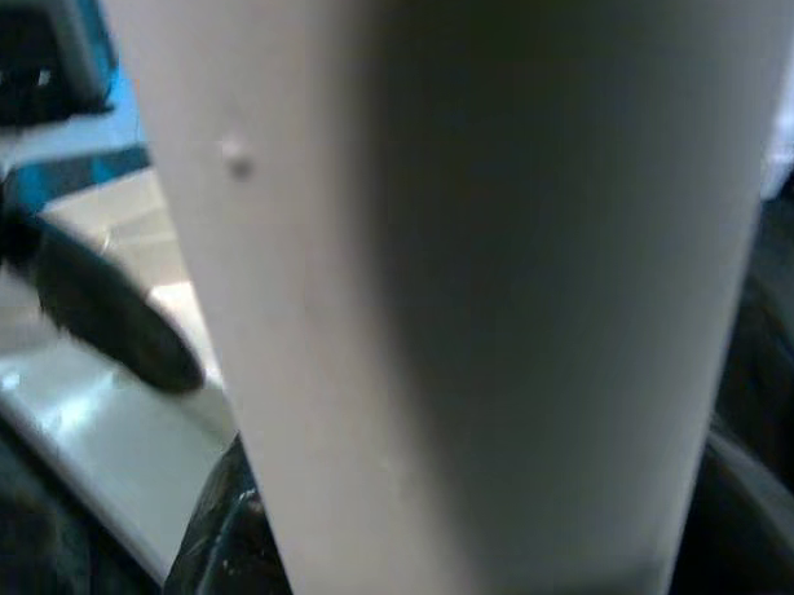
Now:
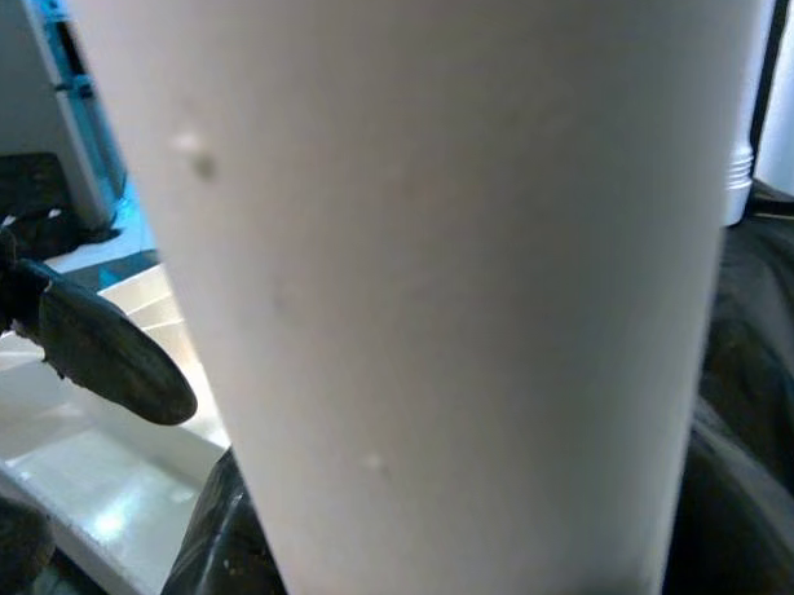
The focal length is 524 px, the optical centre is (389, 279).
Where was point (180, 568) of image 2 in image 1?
on the gripper
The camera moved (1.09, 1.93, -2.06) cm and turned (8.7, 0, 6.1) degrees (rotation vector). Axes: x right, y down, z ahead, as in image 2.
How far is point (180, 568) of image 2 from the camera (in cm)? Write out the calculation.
Same point in image 1: it moves with the camera, so can't triangulate
Depth ~ 5.9 cm
